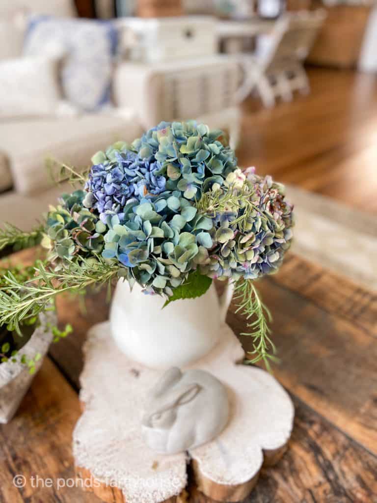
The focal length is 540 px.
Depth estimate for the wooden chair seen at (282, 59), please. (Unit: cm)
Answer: 384.9 centimetres.
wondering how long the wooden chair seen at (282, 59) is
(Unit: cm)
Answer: 88.6 centimetres.
